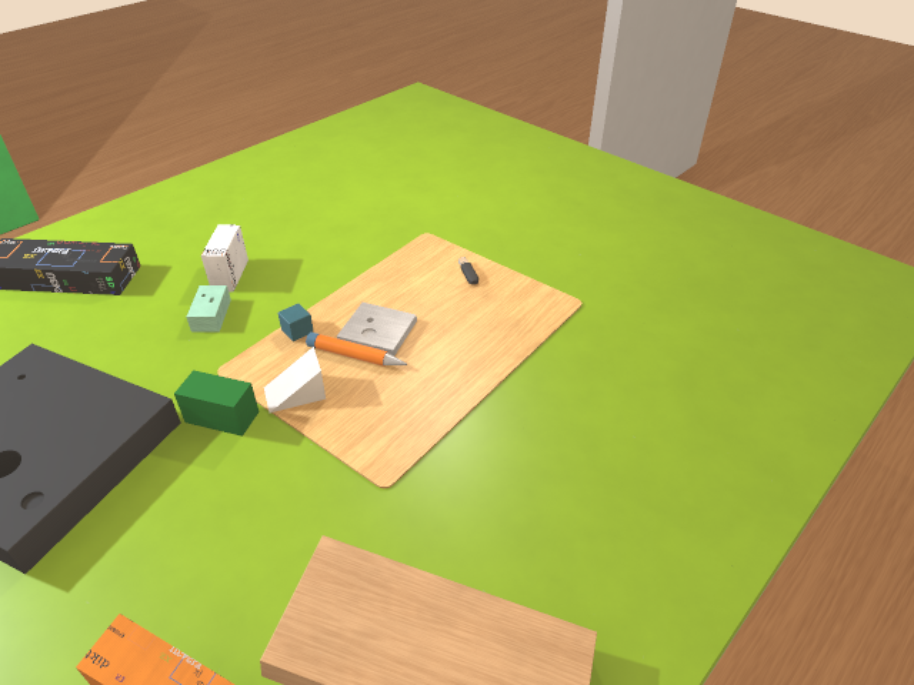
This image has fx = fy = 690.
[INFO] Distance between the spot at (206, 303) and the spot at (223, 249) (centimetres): 8.1
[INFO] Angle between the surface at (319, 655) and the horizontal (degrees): 9
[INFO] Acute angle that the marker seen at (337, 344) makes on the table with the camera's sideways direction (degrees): 20
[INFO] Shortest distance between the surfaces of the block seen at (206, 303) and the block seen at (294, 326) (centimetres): 8.0
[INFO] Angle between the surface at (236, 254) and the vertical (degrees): 0
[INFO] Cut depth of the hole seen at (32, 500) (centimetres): 0.4
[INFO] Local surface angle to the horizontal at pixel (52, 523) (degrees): 89
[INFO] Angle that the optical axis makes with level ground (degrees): 42
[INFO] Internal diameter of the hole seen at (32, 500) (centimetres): 2.0
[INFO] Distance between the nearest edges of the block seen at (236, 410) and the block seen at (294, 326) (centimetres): 11.6
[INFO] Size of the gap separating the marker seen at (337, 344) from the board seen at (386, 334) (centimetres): 0.6
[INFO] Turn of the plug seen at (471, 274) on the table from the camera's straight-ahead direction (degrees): 17
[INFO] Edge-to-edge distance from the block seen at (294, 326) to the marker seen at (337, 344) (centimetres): 1.3
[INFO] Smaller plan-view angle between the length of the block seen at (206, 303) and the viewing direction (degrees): 2
